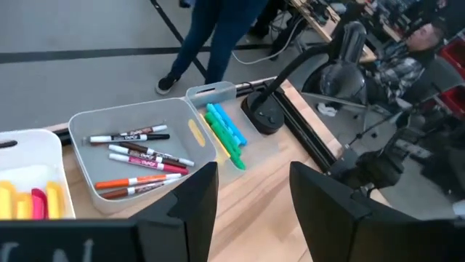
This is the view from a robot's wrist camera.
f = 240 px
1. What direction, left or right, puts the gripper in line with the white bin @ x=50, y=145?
left
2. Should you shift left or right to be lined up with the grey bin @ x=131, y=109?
left
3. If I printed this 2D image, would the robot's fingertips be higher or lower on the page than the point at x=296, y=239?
higher
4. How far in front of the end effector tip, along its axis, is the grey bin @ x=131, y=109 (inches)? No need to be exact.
11
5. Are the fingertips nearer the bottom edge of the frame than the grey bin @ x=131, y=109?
yes
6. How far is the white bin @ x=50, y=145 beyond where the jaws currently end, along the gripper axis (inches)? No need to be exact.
7
